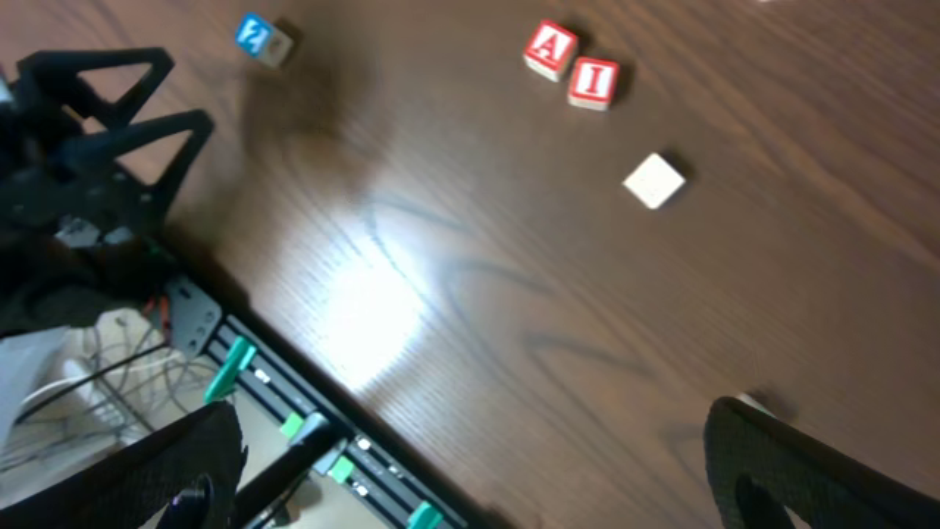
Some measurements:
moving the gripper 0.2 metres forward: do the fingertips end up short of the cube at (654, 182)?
yes
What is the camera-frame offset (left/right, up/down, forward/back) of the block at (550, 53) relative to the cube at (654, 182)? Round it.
left 0.08 metres, up 0.10 metres and forward 0.01 metres
